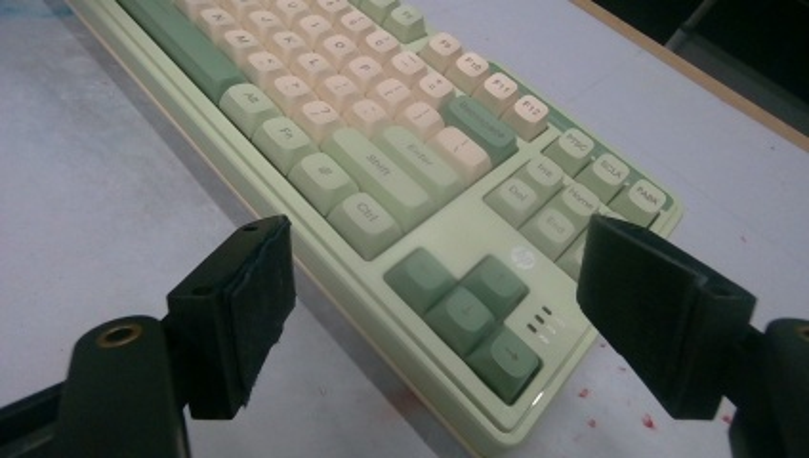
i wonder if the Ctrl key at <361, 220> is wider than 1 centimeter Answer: Yep
